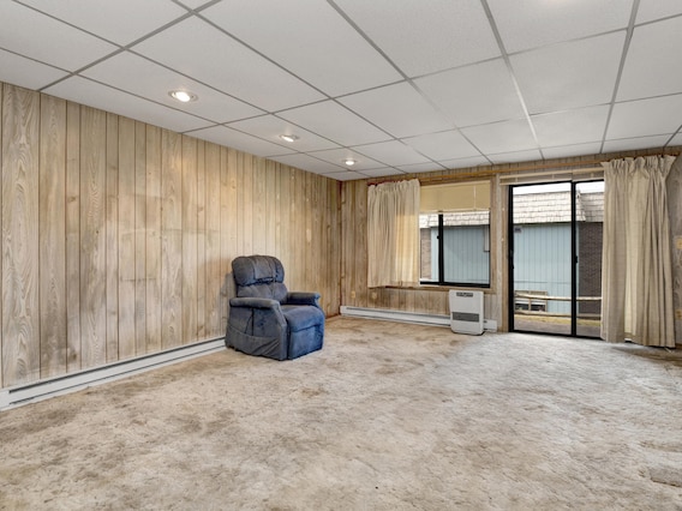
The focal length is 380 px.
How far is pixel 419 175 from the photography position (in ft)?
19.7

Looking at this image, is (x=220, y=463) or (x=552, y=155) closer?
(x=220, y=463)

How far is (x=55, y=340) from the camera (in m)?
3.00

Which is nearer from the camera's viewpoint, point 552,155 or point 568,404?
point 568,404

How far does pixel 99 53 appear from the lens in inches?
91.7

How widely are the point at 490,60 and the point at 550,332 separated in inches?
164

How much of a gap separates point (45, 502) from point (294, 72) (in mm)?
2760

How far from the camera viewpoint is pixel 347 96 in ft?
9.86

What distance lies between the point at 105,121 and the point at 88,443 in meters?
2.63

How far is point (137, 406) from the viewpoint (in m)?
2.77

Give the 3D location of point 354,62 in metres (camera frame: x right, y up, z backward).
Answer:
(0.09, 1.26, -2.46)

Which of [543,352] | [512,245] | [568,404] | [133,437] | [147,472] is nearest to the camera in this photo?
[147,472]

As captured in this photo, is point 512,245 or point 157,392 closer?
point 157,392

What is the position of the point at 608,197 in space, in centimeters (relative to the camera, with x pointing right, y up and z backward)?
(329, 72, -468)

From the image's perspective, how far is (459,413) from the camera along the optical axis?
2693 millimetres

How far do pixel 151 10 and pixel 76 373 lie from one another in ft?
9.14

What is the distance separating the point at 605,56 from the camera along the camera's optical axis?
2.38 metres

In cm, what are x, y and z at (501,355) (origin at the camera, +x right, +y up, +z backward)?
(178, -111, -420)

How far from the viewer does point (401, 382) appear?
10.9ft

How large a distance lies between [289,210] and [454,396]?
11.6 feet

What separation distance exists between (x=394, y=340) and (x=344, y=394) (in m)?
2.01

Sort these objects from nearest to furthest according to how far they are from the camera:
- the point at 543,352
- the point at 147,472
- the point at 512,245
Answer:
the point at 147,472 < the point at 543,352 < the point at 512,245

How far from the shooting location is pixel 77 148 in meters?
3.14
